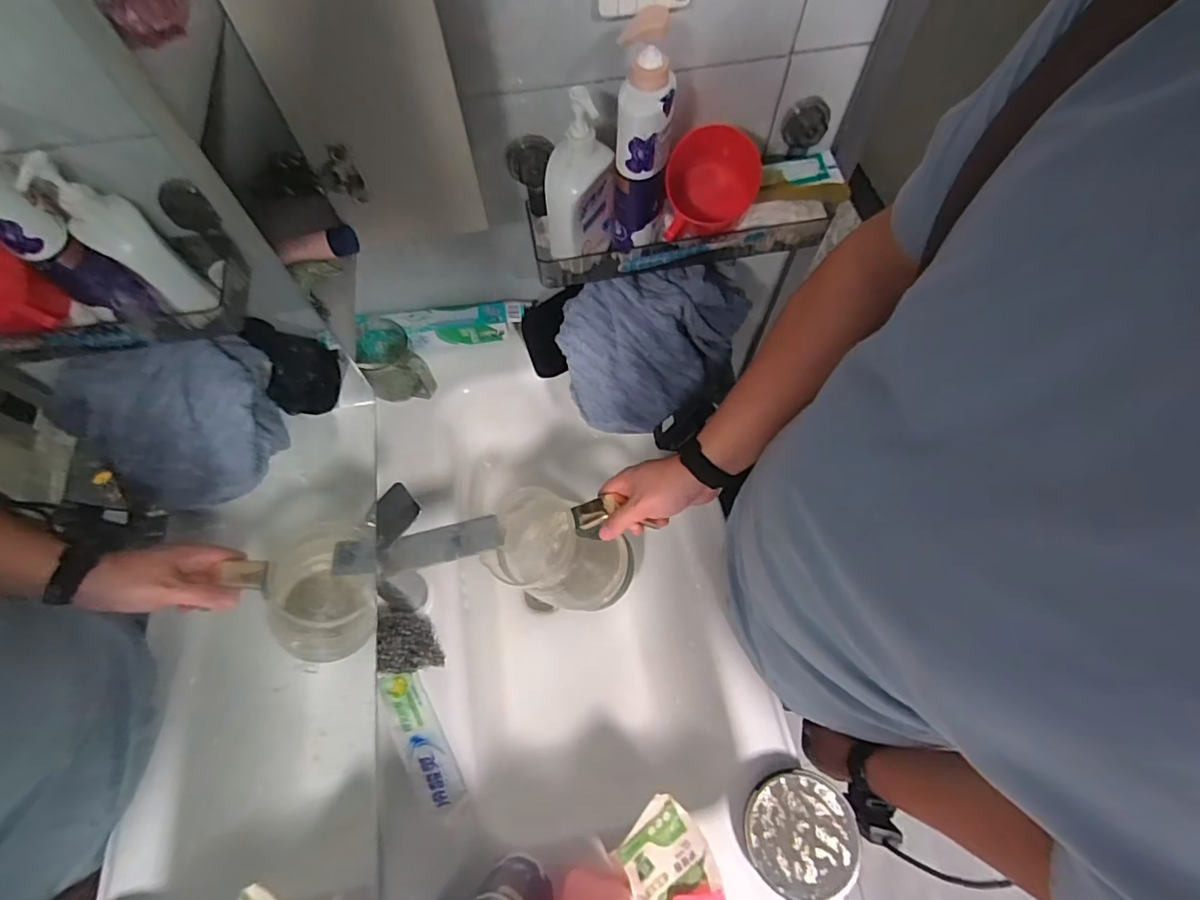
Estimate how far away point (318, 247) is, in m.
0.539
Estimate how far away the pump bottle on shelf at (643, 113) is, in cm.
54.4
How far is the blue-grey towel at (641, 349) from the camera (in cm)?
70.1
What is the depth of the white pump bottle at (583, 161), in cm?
57.5
